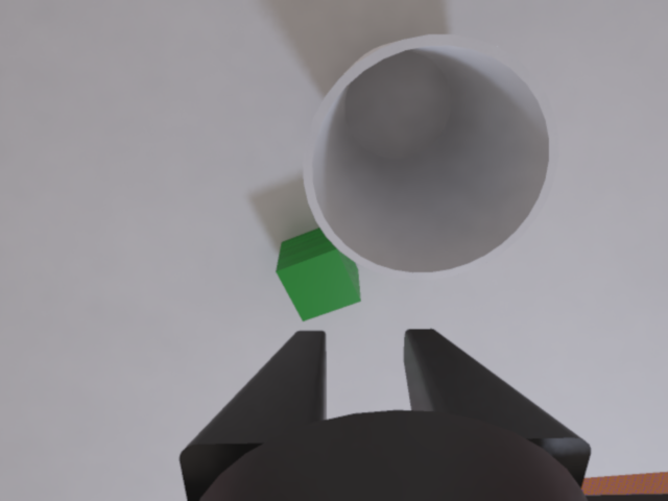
If I'm looking through this camera, how far away is the block located at (316, 275)? Tell me briefly. -> Around 26.1 cm.
Which is the closer of the two, the spot at pixel (649, 454) or the spot at pixel (228, 119)? Tell me briefly. -> The spot at pixel (228, 119).
What distance is the spot at pixel (534, 299) from the camera at? Tell me briefly. -> About 30.7 cm from the camera.
what's the real distance the block located at (316, 275) to the spot at pixel (649, 454)
Tell me briefly. -> roughly 28.7 cm
Distance, the spot at pixel (615, 332) to the spot at pixel (228, 119)? Tell me briefly. -> About 25.9 cm, straight-line.
What is the depth separation between the spot at pixel (169, 82) and the spot at pixel (615, 332), the farther of the two? Tell me briefly. -> Estimated 6.9 cm.
Please tell me the depth of the spot at pixel (483, 307) as seen from the camera. Tell me briefly. -> Maybe 30.9 cm.
